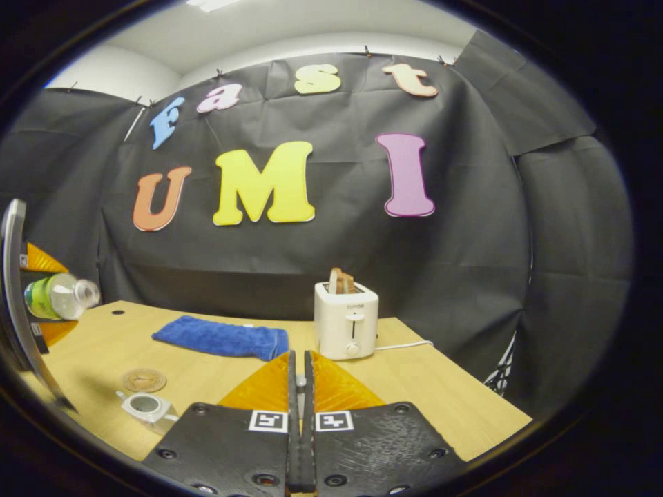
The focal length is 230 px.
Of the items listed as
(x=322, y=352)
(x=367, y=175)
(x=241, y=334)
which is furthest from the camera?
(x=367, y=175)

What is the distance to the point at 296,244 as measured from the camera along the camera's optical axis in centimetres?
68.3

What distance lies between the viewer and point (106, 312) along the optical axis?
53.9 cm

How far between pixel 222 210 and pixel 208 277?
268mm

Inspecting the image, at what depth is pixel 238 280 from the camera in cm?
70.0

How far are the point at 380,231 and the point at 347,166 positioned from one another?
249 mm

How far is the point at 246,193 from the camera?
704 millimetres

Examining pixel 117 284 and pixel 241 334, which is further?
pixel 117 284

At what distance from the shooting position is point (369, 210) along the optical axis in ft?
2.17

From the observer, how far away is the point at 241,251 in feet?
2.29

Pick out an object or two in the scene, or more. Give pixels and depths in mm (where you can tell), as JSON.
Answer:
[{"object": "wooden table", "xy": [431, 386], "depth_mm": 306}, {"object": "coaster", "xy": [143, 379], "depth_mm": 239}, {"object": "teapot", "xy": [146, 407]}, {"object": "bottle", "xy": [58, 295]}]

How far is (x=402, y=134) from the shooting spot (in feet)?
2.13

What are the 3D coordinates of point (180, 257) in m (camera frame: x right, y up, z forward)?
(-0.550, -0.024, 0.706)

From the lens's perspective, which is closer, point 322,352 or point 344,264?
point 322,352

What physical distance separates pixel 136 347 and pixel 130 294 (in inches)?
23.39

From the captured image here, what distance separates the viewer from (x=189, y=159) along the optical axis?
736mm

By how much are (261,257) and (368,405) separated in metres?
0.67

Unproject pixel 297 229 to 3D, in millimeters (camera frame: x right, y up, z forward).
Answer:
(-101, 67, 684)
